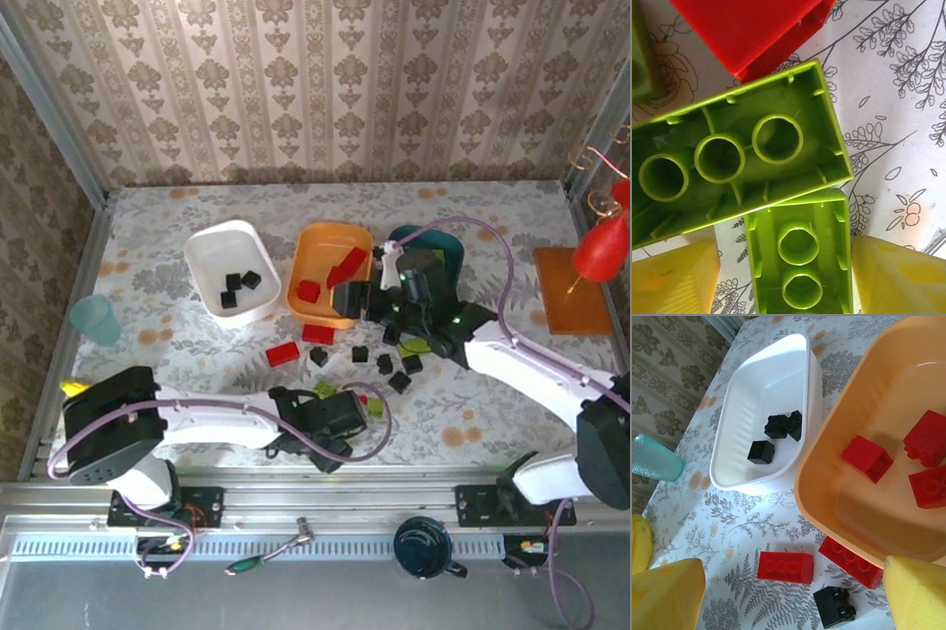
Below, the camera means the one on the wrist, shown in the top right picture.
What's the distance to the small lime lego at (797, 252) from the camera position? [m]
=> 0.085
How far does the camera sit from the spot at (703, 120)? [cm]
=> 8.2
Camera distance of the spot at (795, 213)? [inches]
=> 3.3
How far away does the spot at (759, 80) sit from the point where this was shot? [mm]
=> 60
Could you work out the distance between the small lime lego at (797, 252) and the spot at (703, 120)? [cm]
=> 5.3
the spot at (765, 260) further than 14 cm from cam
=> no
